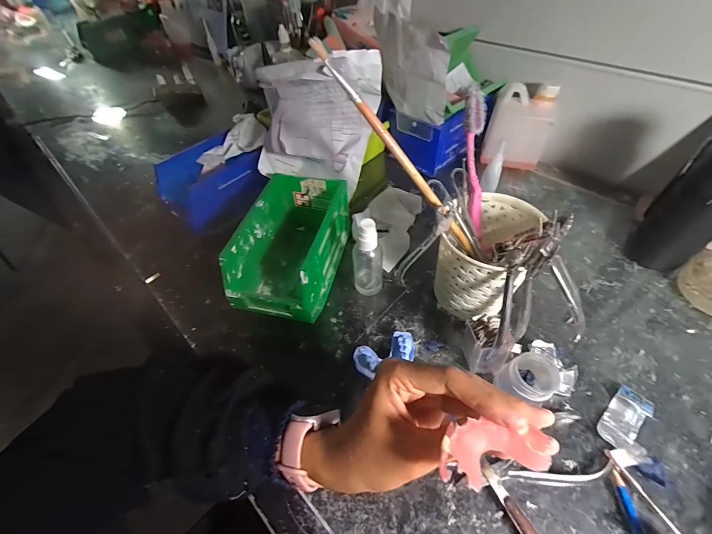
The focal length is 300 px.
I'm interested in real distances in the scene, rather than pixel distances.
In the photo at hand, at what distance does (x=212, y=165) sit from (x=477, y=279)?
1.364 ft

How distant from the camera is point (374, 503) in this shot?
25.5 centimetres

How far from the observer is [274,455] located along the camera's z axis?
21.0 centimetres

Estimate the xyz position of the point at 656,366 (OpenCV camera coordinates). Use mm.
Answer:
(306, 101, 309)

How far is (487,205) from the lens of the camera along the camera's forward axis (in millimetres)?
330

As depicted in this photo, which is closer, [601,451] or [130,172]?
[601,451]

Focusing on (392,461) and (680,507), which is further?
(680,507)

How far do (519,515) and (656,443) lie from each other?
0.489ft

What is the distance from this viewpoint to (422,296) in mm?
373

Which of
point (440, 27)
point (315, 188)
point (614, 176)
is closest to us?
point (315, 188)

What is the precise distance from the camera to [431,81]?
413mm

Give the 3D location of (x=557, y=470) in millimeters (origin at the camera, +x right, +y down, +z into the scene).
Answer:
(172, 173, 259)

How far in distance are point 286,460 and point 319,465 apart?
0.027m

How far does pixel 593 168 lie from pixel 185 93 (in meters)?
0.881

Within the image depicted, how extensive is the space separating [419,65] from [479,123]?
7.41 inches

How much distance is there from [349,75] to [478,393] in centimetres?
32.4

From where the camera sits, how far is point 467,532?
0.239 meters

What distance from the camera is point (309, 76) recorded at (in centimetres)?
32.0

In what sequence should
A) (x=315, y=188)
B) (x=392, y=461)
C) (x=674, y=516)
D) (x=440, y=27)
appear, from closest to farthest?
(x=392, y=461) → (x=674, y=516) → (x=315, y=188) → (x=440, y=27)

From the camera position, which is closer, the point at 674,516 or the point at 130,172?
the point at 674,516

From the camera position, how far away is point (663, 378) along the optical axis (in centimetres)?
30.3

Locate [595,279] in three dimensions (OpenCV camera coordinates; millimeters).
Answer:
(297, 15, 377)

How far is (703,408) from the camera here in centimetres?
28.4
